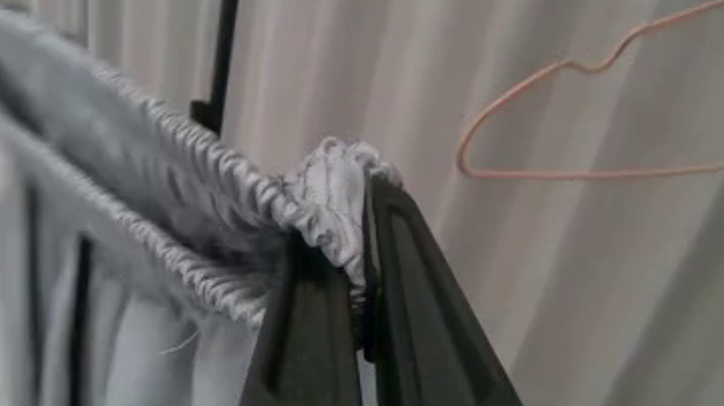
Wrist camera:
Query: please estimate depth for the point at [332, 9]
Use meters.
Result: 1.457
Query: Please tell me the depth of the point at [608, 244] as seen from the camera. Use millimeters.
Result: 1239
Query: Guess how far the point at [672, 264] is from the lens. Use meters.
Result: 1.170
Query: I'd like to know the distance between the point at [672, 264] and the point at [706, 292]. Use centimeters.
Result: 6.9
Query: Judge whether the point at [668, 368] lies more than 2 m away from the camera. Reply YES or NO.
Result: NO
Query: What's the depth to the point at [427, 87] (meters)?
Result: 1.383
